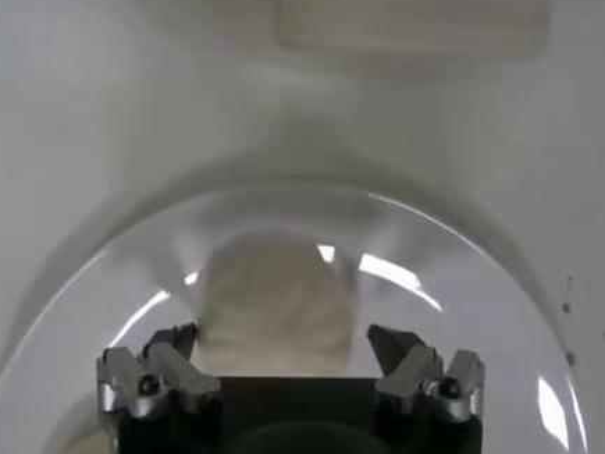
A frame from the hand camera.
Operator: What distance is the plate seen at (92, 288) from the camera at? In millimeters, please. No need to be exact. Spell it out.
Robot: Two hundred nineteen millimetres
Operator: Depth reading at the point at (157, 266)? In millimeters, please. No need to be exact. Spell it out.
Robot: Two hundred twenty-seven millimetres
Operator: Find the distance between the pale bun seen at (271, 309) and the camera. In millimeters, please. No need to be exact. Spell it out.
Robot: Two hundred fifty-eight millimetres
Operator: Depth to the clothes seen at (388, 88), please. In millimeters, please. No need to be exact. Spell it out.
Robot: Can't see any clothes
